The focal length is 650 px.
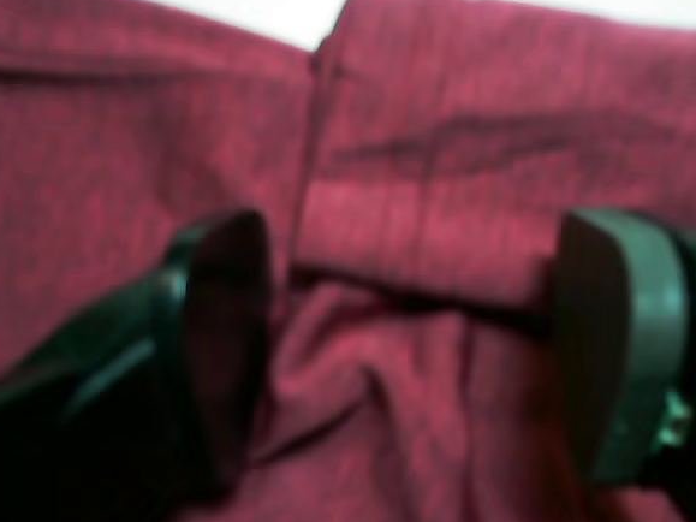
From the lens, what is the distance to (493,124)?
125 millimetres

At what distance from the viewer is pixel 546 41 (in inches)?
5.13

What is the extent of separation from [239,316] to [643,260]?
5.7 centimetres

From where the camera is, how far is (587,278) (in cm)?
9.1

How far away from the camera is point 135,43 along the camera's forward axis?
13.4 cm

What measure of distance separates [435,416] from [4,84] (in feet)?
0.337

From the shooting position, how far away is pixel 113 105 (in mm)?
132

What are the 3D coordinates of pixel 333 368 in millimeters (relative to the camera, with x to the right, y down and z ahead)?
(-2, 18, 111)

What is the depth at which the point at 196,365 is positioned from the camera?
0.086 meters

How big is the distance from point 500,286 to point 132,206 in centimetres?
7.0

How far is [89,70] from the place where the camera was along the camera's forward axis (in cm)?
13.2

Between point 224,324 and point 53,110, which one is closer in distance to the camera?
point 224,324

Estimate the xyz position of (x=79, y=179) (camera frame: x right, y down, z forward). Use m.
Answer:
(-0.049, -0.015, 0.129)

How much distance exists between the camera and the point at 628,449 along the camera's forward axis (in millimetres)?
82

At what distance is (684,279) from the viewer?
77 millimetres

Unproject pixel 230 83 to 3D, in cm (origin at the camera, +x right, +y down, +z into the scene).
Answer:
(-2.2, -3.4, 13.0)

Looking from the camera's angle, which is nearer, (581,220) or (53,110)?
(581,220)

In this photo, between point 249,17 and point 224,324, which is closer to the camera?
point 224,324

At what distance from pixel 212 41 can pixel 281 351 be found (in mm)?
64

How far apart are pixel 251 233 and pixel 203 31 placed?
0.055 m

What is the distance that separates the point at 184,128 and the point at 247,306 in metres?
0.045
